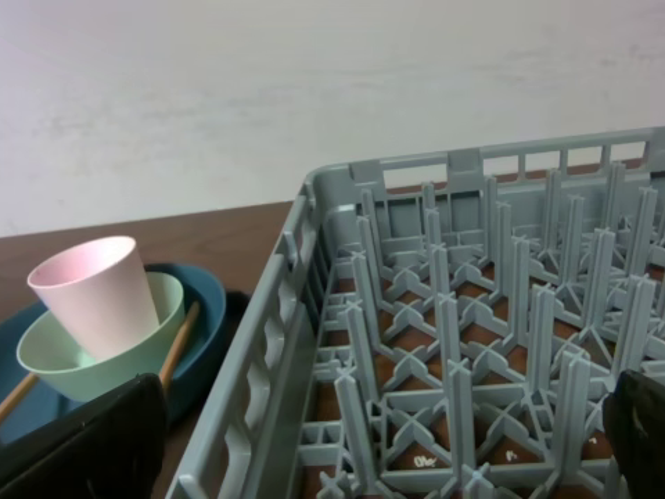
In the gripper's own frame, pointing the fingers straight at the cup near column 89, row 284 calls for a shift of 8 inches to the left and 3 inches down.
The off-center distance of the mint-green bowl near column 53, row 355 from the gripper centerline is 10 inches to the left.
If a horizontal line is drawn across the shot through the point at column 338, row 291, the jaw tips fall below it.
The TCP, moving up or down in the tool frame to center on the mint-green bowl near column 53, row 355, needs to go 6 inches down.
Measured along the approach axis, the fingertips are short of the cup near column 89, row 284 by 8 inches.
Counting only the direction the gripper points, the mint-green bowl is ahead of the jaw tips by 8 inches.
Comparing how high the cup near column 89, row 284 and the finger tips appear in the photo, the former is higher.
